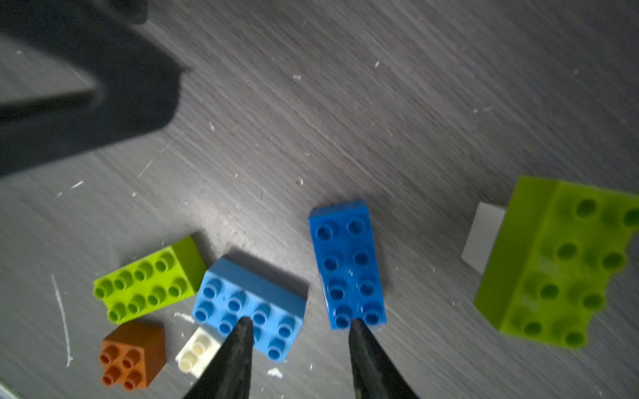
Centering the claw on the blue brick at pixel x=340, y=223 means moving it 0.9 cm right and 2.8 cm up.
The lateral offset of the lime green oblong lego brick at pixel x=160, y=279 from the gripper fingertips is 9.7 cm left.
